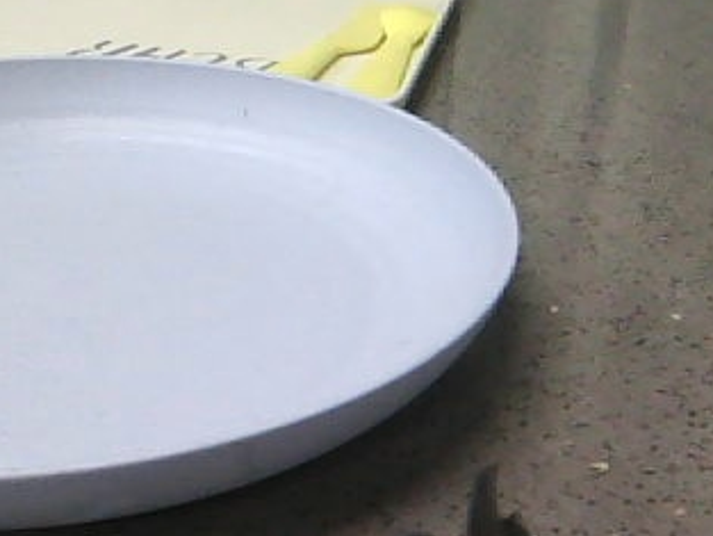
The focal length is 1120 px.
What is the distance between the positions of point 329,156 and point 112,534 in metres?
0.166

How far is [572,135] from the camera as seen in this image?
1.420ft

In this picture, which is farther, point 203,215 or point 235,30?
point 235,30

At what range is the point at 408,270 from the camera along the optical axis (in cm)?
30.6

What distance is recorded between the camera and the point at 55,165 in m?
0.365

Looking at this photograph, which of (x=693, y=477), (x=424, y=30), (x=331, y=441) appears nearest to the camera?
(x=331, y=441)

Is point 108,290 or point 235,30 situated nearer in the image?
point 108,290

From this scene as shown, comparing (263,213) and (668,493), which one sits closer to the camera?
(668,493)

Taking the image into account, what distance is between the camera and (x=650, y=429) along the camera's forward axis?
26.0 centimetres

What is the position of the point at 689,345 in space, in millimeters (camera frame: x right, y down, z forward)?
(90, 21, 296)

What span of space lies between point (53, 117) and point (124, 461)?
0.208 m

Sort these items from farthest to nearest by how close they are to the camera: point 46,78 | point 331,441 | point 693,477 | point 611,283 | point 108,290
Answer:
1. point 46,78
2. point 611,283
3. point 108,290
4. point 693,477
5. point 331,441

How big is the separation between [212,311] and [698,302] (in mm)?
137

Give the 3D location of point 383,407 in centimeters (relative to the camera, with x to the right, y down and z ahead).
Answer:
(0.6, 2.8, 22.7)

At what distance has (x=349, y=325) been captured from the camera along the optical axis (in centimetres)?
28.9

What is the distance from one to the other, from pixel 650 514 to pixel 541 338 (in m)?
0.072

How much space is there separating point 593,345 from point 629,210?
3.66 inches

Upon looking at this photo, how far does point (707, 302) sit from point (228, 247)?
0.139 meters

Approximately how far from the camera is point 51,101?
1.237 ft

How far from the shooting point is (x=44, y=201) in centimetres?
34.6

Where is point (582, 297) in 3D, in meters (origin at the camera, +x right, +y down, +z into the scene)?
(0.065, 0.008, 0.317)

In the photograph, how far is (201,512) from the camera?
9.05 inches

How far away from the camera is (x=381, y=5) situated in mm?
553
